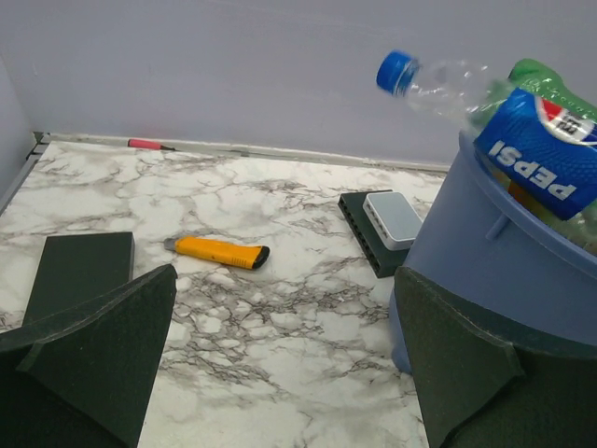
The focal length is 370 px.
[INFO] farther one between the point at (534, 153) and the point at (207, 276): point at (207, 276)
[INFO] the point at (485, 257) depth from viewpoint (centimetres): 27.3
[INFO] farther from camera (the point at (288, 289) vs the point at (261, 83)): point at (261, 83)
